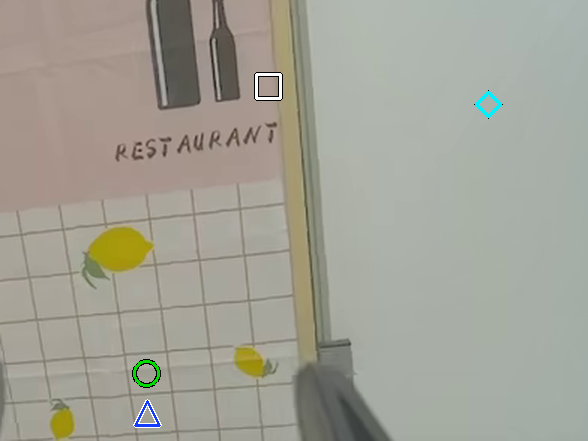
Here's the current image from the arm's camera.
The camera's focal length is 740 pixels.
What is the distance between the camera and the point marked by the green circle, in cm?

83.3

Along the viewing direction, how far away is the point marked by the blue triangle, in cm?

84.0

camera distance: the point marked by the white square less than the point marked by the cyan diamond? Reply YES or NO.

YES.

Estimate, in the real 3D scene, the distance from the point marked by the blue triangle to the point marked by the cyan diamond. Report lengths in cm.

55.7

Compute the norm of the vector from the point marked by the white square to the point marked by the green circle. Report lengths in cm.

34.5

